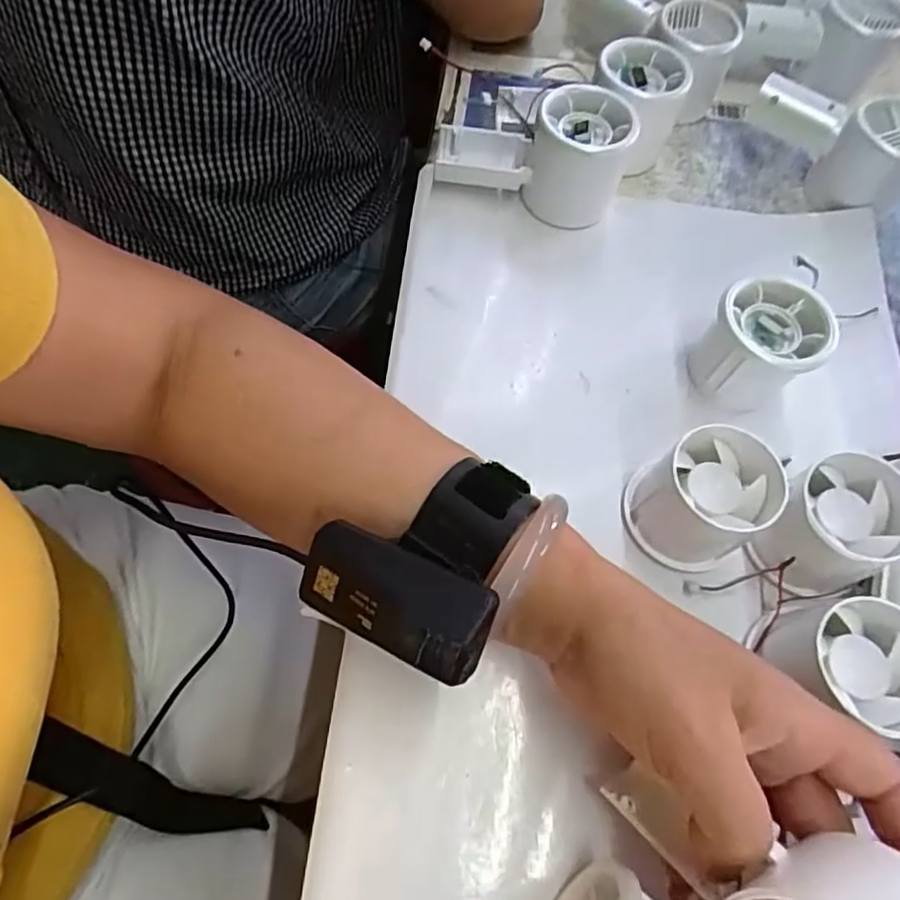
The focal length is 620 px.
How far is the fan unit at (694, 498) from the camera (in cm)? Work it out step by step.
Edges: (639, 548), (768, 447)
Actual size: about 7.6 cm
Apparent size = sqrt((768 - 639)^2 + (548 - 447)^2) = 164 px
Distance = focal length * actual size / apparent size = 620 * 7.6 / 164 = 28.7 cm
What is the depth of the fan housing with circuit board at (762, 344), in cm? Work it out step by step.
Edges: (691, 382), (820, 296)
Actual size: about 8.2 cm
Apparent size = sqrt((820 - 691)^2 + (382 - 296)^2) = 155 px
Distance = focal length * actual size / apparent size = 620 * 8.2 / 155 = 32.8 cm
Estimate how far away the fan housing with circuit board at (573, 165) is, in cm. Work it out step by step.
Edges: (601, 87), (547, 224)
Actual size: about 9.0 cm
Apparent size = sqrt((601 - 547)^2 + (224 - 87)^2) = 147 px
Distance = focal length * actual size / apparent size = 620 * 9.0 / 147 = 38.0 cm
